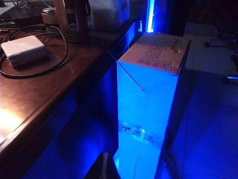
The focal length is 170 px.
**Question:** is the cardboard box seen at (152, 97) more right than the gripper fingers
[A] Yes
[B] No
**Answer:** [A] Yes

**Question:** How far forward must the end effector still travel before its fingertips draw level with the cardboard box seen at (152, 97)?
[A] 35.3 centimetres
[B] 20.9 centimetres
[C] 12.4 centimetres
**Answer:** [B] 20.9 centimetres

